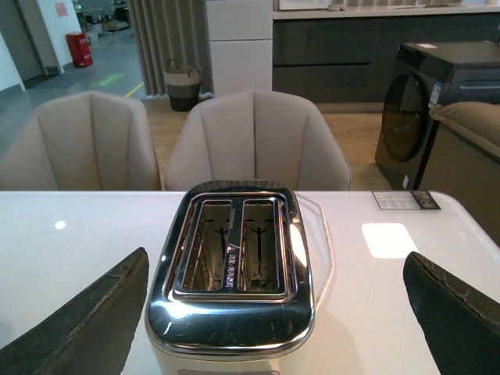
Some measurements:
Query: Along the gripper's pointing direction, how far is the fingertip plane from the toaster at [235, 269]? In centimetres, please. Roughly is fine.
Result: Roughly 15cm ahead of the tips.
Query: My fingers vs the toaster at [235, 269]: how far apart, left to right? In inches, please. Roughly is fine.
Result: Probably 1in left.
